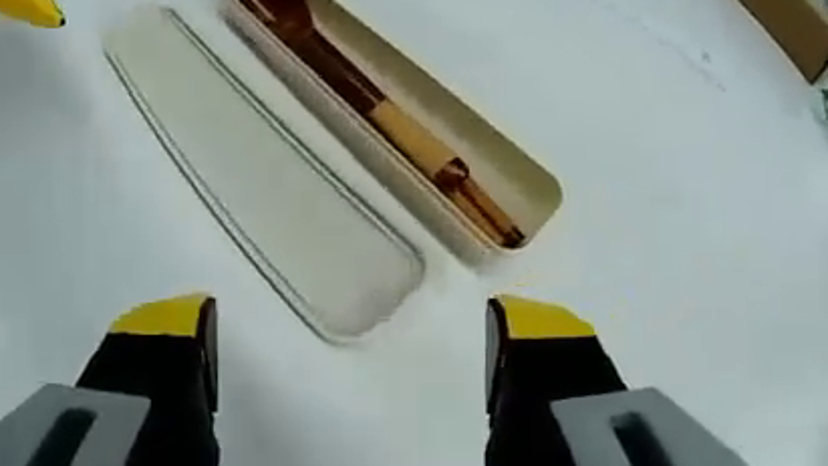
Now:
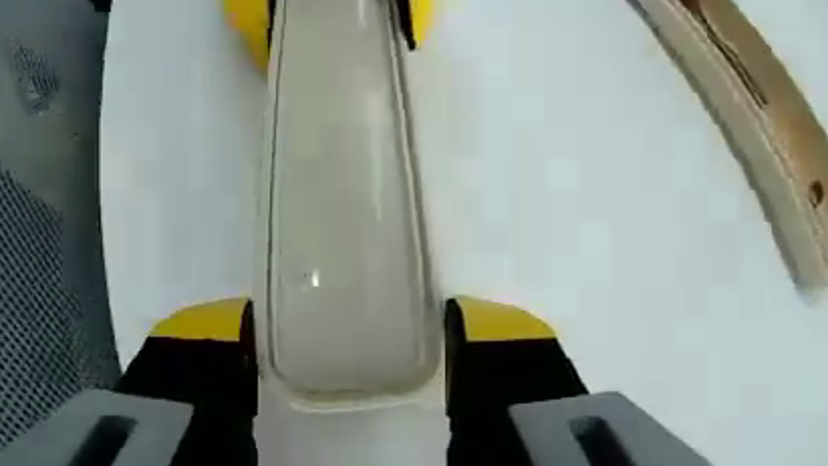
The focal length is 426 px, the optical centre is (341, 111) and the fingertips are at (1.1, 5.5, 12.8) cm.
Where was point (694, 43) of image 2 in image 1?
[293, 69]
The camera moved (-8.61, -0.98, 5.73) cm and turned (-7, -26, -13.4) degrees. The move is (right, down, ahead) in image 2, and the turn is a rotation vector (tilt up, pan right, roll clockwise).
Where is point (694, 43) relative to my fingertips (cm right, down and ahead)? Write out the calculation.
In image 1: (293, 69)
Lens distortion: too large to triangulate
Estimated depth ≈ 15.0 cm
Right of the camera ≈ 16.9 cm
Down from the camera ≈ -3.3 cm
From the fingertips = (right, down, depth) - fingertips = (16.9, -3.3, 15.0) - (1.1, 5.5, 12.8) = (15.8, -8.8, 2.2) cm
Would the fingertips close on that exact spot? no
